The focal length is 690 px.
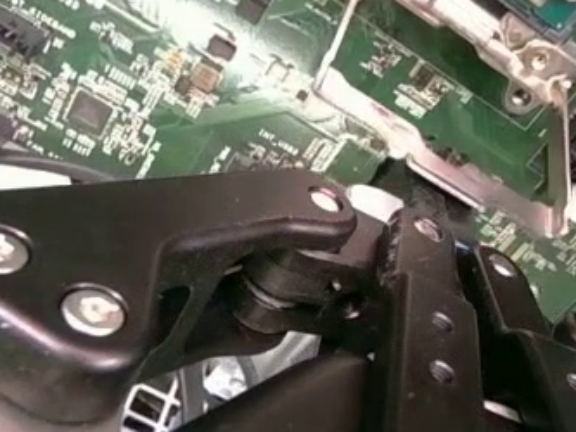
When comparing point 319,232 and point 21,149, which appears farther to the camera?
point 21,149

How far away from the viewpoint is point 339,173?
208mm

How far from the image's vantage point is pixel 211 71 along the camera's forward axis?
0.194 meters

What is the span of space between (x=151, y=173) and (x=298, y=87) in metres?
0.054

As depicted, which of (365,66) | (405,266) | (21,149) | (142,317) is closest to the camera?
(142,317)

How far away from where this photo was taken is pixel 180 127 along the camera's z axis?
8.14 inches

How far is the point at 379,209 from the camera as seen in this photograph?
132mm

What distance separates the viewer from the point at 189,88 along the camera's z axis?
0.200m

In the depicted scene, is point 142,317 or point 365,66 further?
point 365,66

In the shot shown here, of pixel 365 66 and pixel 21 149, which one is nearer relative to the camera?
pixel 365 66

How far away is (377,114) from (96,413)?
136 millimetres

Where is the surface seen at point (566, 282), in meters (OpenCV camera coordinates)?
(0.092, 0.022, 0.216)

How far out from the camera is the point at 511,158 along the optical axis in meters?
0.197

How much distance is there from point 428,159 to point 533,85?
0.156 feet

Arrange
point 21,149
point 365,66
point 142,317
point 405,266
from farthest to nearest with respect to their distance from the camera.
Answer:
point 21,149, point 365,66, point 405,266, point 142,317

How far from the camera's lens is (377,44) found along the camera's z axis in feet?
0.609

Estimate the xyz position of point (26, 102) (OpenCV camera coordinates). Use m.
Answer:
(-0.075, -0.033, 0.209)

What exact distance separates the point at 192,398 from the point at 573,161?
0.401ft

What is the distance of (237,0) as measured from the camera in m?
0.186

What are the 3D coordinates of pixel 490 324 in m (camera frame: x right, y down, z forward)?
(0.033, 0.017, 0.107)

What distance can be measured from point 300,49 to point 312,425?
0.441ft

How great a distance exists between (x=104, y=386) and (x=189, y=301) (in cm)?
2.8

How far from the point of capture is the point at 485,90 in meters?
0.188
